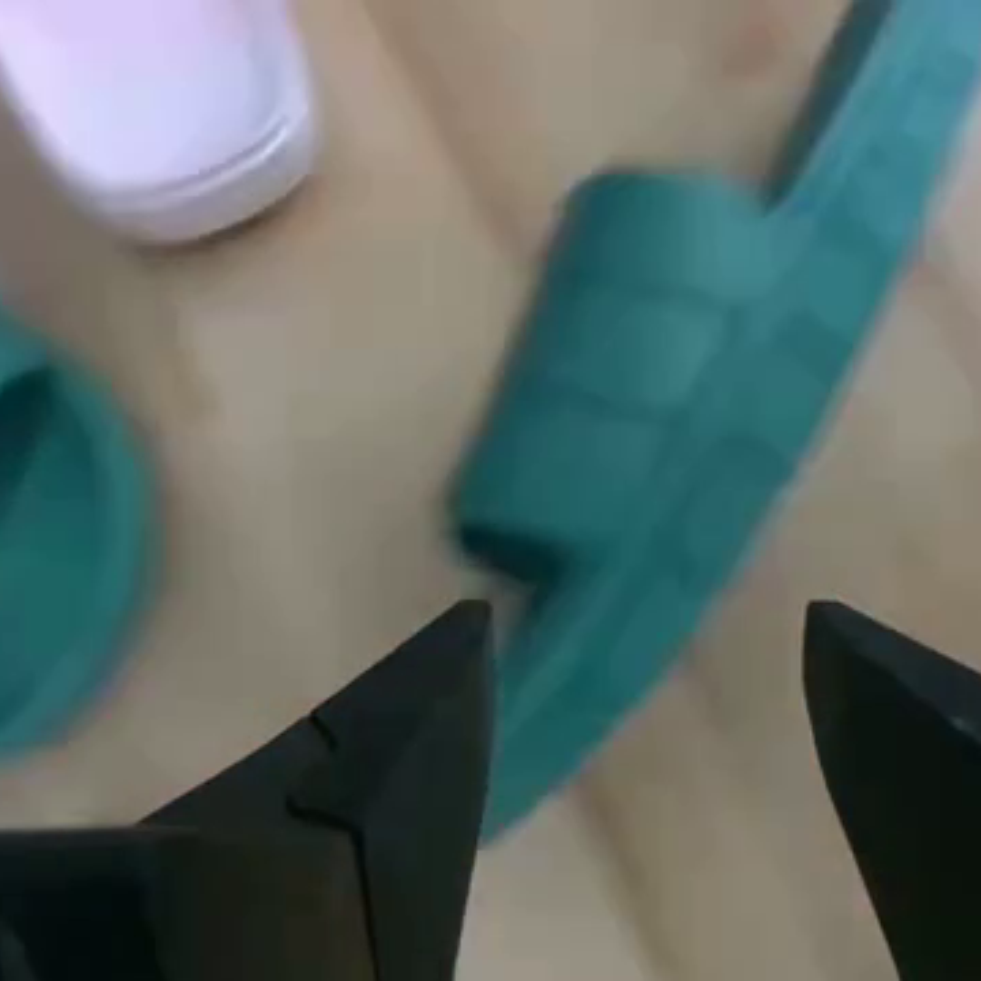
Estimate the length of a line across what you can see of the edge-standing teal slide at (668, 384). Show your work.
Actual size ≈ 5.8 cm
Opposite edges: (526, 316), (806, 451)
Size in the image = √((806 − 526)² + (451 − 316)²) = 311 px
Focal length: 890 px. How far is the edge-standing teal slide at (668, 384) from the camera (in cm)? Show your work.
Distance = focal length × actual size ÷ size in the image = 890 × 5.8 ÷ 311 = 16.6 cm
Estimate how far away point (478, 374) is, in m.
0.261
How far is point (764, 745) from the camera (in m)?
0.242
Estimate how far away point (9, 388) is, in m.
0.223
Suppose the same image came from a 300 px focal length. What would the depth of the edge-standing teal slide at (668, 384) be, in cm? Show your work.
Distance = focal length × actual size ÷ size in the image = 300 × 5.8 ÷ 311 = 5.6 cm
